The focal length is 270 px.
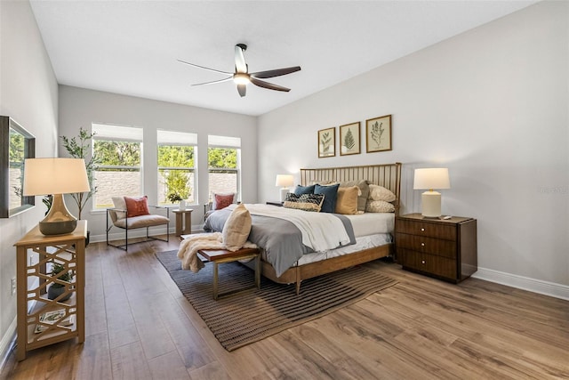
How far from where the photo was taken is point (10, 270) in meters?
2.00

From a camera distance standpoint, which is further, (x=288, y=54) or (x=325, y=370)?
(x=288, y=54)

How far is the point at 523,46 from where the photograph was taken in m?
2.82

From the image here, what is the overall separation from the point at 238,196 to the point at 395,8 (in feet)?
17.2

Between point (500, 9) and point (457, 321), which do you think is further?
point (500, 9)

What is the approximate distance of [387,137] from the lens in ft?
13.5

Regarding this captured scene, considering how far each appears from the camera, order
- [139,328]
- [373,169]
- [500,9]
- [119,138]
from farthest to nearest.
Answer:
[119,138] → [373,169] → [500,9] → [139,328]

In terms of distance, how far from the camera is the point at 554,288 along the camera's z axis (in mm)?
2639

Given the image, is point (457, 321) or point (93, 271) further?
point (93, 271)

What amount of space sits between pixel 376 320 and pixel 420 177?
1.75 m

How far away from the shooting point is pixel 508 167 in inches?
115

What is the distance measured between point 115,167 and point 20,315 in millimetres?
4263

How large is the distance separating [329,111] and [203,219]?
3741mm

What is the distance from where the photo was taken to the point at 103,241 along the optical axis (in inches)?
201

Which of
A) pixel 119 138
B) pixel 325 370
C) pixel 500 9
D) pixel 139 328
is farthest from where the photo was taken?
pixel 119 138

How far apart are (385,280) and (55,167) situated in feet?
10.6

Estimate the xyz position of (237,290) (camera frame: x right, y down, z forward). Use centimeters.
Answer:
(-48, 104, 278)

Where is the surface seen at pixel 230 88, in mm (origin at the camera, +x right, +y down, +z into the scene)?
(-1002, -1888, 4992)

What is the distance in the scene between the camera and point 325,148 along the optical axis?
16.9 ft

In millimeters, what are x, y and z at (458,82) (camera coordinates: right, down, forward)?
(2143, -1326, 3305)

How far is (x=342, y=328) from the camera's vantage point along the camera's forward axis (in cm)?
210

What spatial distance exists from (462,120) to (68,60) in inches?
214

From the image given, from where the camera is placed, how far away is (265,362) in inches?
67.4
